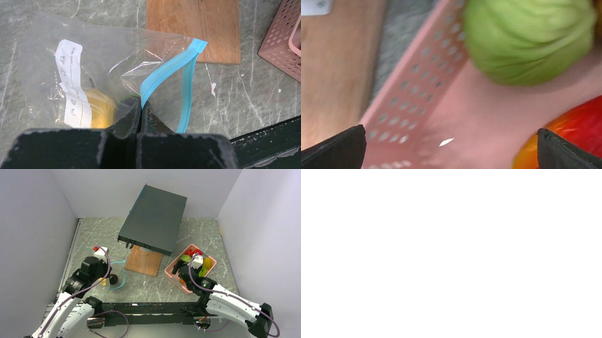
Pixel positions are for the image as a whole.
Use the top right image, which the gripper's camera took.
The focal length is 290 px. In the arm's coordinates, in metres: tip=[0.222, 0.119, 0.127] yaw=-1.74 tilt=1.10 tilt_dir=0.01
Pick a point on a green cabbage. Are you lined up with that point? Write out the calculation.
Green cabbage: pixel (529, 15)
Spot straight below the gripper: (496, 144)
Error right in the image ≈ 0.040 m
Error up in the image ≈ 0.073 m
Image right, in the arm's axes = (cos(yaw), sin(yaw)) = (cos(-1.74), sin(-1.74)) = (-0.168, -0.986)
Image up, in the arm's axes = (-sin(yaw), cos(yaw)) = (0.986, -0.168)
Move = error right * image right + error up * image up = 0.040 * (-0.168, -0.986) + 0.073 * (0.986, -0.168) = (0.065, -0.052) m
New position = tip + move = (0.222, 0.119) + (0.065, -0.052) = (0.287, 0.067) m
Distance to move = sqrt(0.065^2 + (-0.052)^2) = 0.083 m
Lined up (within 0.02 m)? 0.083 >= 0.02, so no
